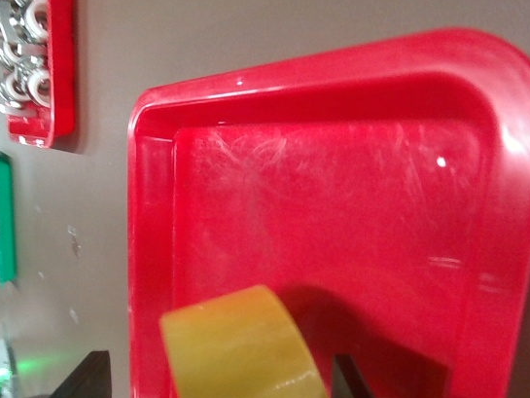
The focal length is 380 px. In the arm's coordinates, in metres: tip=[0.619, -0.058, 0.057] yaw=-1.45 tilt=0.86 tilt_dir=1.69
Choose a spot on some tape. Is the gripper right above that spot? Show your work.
Tape: at (247, 380)
Going straight down, the gripper lands at: (224, 362)
Gap right in the image ≈ 0.021 m
Gap up in the image ≈ 0.002 m
Image right, in the arm's axes = (cos(yaw), sin(yaw)) = (cos(-1.45), sin(-1.45)) = (0.121, -0.993)
Image up, in the arm's axes = (-sin(yaw), cos(yaw)) = (0.993, 0.121)
Move = gap right * image right + gap up * image up = 0.021 * (0.121, -0.993) + 0.002 * (0.993, 0.121) = (0.005, -0.021) m
New position = tip + move = (0.619, -0.058) + (0.005, -0.021) = (0.624, -0.079) m
Length of the move = sqrt(0.005^2 + (-0.021)^2) = 0.022 m
Lined up (within 0.02 m)? 0.022 >= 0.02, so no
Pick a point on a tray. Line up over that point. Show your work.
Tray: at (344, 205)
Going straight down, the gripper lands at: (224, 362)
Gap right in the image ≈ 0.021 m
Gap up in the image ≈ 0.067 m
Image right, in the arm's axes = (cos(yaw), sin(yaw)) = (cos(-1.45), sin(-1.45)) = (0.121, -0.993)
Image up, in the arm's axes = (-sin(yaw), cos(yaw)) = (0.993, 0.121)
Move = gap right * image right + gap up * image up = 0.021 * (0.121, -0.993) + 0.067 * (0.993, 0.121) = (0.069, -0.013) m
New position = tip + move = (0.619, -0.058) + (0.069, -0.013) = (0.688, -0.071) m
Length of the move = sqrt(0.069^2 + (-0.013)^2) = 0.070 m
Lined up before moving (within 0.02 m)? 0.070 >= 0.02, so no
